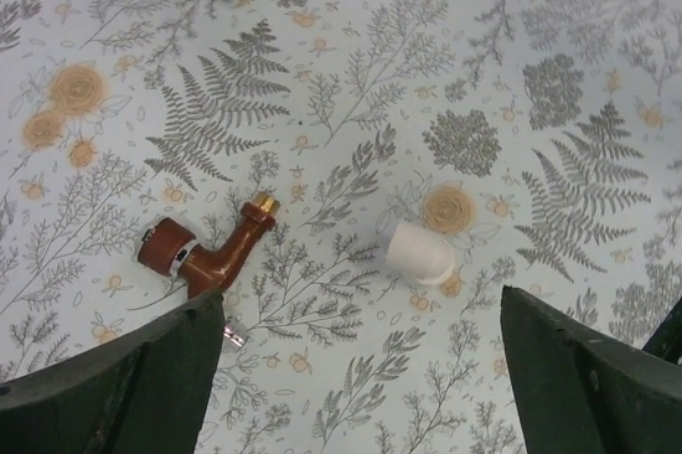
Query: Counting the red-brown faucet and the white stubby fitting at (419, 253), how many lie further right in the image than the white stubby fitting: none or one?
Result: none
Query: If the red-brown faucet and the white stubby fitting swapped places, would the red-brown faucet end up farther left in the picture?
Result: no
